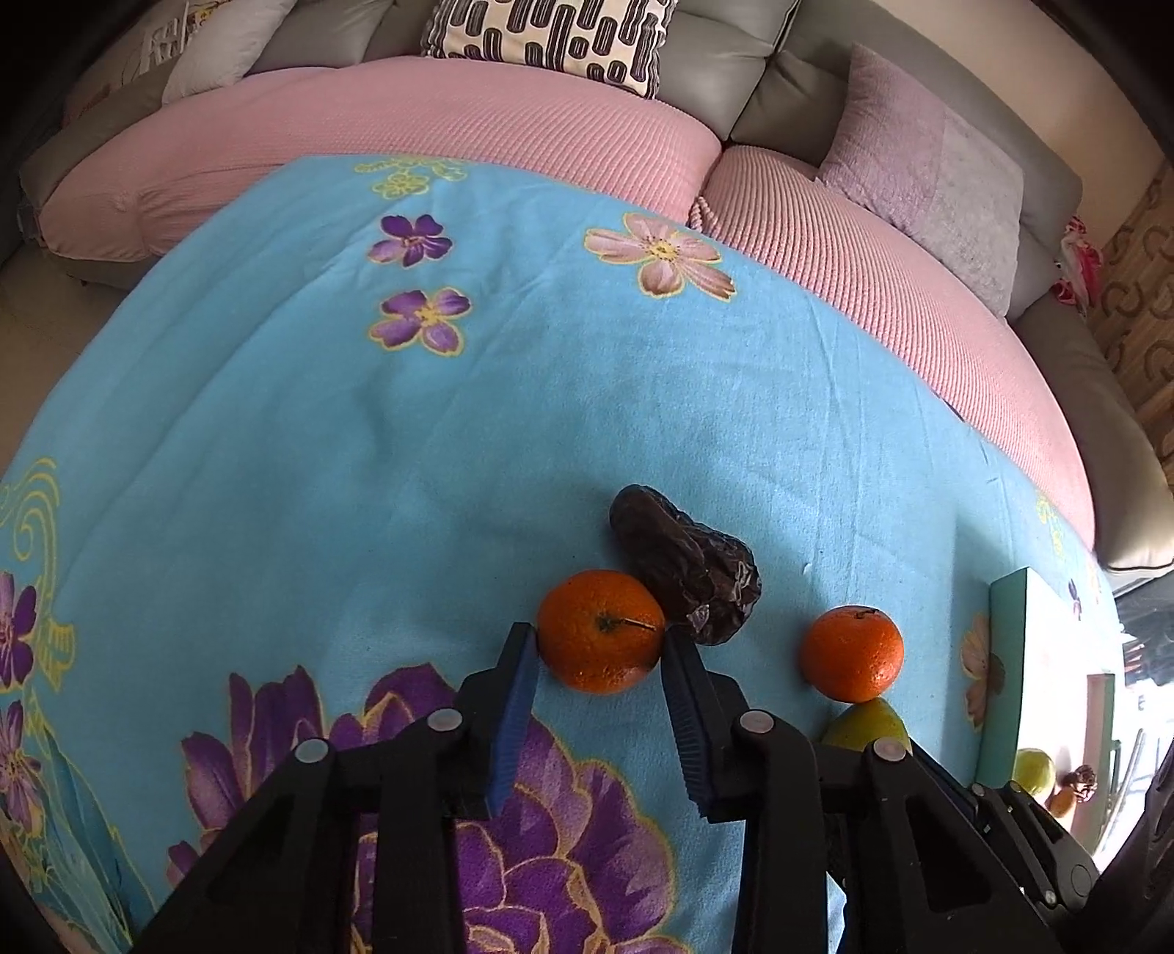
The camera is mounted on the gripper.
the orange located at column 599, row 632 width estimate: 3 centimetres
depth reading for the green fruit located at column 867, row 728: 12 centimetres
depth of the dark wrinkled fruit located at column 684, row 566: 13 centimetres
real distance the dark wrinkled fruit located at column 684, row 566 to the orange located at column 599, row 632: 3 centimetres
